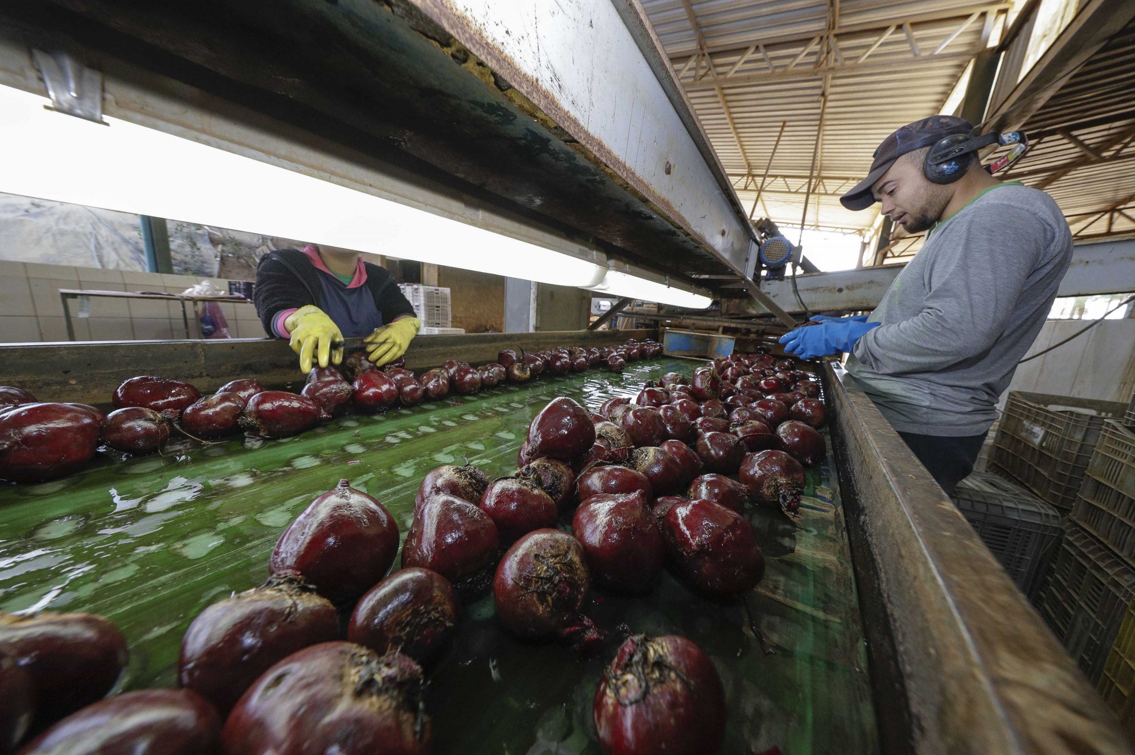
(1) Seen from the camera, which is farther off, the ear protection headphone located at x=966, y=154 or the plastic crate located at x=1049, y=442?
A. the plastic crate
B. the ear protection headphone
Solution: A.
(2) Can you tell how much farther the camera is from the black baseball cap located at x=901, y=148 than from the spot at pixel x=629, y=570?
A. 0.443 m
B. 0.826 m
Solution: A.
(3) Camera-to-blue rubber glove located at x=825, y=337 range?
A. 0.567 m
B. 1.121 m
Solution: B.
